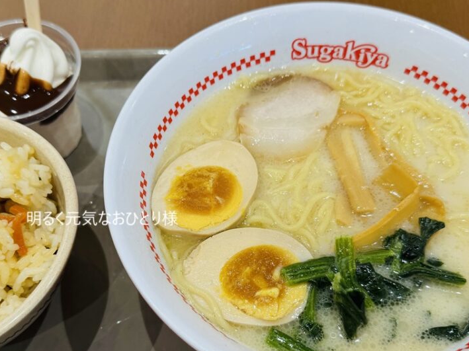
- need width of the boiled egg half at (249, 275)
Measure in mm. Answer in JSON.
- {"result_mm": 43}
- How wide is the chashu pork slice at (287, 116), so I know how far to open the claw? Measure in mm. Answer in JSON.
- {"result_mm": 44}
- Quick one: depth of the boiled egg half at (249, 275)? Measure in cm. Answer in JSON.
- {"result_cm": 26.3}
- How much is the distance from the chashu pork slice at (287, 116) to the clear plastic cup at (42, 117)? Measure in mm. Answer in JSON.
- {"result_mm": 127}
